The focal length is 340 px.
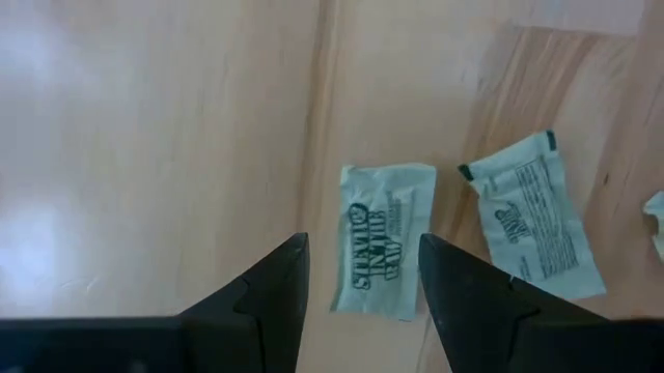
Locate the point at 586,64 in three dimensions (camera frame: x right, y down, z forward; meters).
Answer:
(0.081, -0.040, 0.107)

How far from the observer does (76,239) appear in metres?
0.148

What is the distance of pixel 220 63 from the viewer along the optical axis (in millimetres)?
126

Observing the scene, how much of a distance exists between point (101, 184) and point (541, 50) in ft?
0.576

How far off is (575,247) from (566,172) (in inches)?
0.99

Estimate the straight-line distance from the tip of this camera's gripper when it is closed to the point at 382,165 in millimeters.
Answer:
32

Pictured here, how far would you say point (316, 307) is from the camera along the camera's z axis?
13.5 cm

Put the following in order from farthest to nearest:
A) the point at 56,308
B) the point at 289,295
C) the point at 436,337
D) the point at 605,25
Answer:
1. the point at 56,308
2. the point at 436,337
3. the point at 605,25
4. the point at 289,295

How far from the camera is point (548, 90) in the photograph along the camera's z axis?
0.361 ft

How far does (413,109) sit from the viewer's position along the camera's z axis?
118 mm

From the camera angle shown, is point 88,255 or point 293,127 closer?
point 293,127

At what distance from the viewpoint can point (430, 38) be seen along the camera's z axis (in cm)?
11.3

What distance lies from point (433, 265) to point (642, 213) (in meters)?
0.079

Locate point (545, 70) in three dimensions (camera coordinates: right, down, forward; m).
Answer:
(0.069, -0.039, 0.109)

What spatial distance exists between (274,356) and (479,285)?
4.5 centimetres

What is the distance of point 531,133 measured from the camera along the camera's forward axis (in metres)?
0.113

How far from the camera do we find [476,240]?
12.0cm

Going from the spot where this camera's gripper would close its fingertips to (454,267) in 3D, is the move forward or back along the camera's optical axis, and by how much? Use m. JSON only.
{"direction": "back", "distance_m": 0.029}

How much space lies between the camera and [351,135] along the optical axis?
12.2cm

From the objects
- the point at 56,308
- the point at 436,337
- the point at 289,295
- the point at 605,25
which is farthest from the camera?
the point at 56,308

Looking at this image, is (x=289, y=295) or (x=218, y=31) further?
(x=218, y=31)

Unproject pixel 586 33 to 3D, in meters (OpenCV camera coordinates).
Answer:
(0.080, -0.050, 0.106)

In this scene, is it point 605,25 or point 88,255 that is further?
point 88,255

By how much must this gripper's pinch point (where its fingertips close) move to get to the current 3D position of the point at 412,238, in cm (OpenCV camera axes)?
(1.8, -0.1, 1.1)

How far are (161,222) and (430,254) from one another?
110 millimetres

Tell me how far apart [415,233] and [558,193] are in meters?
0.048

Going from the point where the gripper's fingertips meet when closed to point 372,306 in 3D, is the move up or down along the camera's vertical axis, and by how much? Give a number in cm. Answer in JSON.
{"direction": "down", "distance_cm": 2.6}
